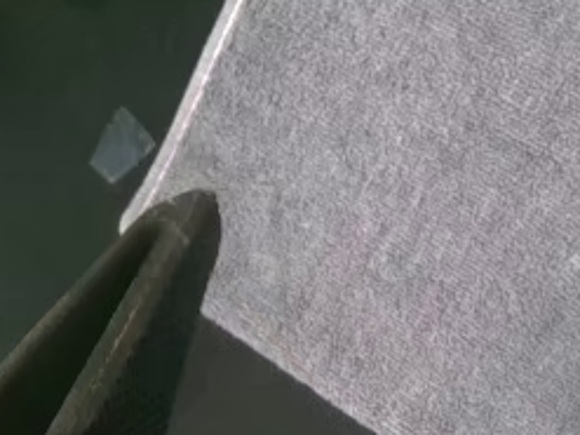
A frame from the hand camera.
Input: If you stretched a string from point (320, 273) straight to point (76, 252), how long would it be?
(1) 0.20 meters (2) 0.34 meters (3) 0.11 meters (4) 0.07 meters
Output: 3
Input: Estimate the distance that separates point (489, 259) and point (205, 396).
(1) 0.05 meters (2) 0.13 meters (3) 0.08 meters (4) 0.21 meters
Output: 2
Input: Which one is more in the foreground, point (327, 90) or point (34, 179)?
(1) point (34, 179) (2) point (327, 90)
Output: 2
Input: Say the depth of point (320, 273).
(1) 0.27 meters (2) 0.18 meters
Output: 1
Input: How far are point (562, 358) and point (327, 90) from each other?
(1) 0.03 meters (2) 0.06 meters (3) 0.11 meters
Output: 3
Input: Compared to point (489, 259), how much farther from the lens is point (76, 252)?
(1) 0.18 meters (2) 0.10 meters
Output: 2
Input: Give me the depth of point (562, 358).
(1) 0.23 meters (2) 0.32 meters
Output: 1
